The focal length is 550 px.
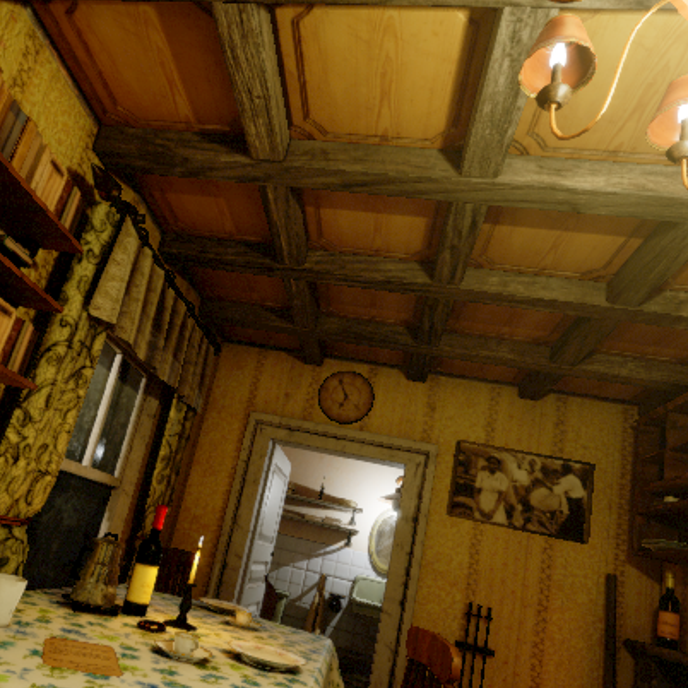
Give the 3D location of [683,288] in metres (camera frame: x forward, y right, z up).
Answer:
(3.00, 1.63, 0.25)

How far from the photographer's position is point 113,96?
91.6 inches

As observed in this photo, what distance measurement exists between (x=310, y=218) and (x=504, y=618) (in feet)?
10.0

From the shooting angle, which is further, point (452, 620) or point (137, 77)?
point (452, 620)

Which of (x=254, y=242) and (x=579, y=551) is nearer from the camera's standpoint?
(x=254, y=242)

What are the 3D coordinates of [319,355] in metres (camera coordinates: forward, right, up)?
(4.42, -0.22, -0.11)

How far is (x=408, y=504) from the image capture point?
165 inches

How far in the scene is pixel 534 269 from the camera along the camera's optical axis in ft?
9.98

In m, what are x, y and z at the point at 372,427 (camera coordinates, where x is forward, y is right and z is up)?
(4.43, 0.21, -0.68)

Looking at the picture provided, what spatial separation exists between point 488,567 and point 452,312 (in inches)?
74.7

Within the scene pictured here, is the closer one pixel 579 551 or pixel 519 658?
pixel 519 658

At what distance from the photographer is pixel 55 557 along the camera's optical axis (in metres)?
2.58

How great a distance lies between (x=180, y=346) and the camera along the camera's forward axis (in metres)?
3.23

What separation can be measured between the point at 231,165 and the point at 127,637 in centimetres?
193

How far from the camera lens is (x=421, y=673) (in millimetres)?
1915

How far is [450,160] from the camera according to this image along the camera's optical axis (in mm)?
2340

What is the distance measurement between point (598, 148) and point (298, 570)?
18.6 ft

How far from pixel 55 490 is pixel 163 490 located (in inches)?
34.7

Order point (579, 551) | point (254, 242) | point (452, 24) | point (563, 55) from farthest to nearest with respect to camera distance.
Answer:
point (579, 551), point (254, 242), point (452, 24), point (563, 55)

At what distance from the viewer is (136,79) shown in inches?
87.7

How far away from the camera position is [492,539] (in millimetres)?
4090

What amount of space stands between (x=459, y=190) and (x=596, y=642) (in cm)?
328

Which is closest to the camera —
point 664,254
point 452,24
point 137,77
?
point 452,24
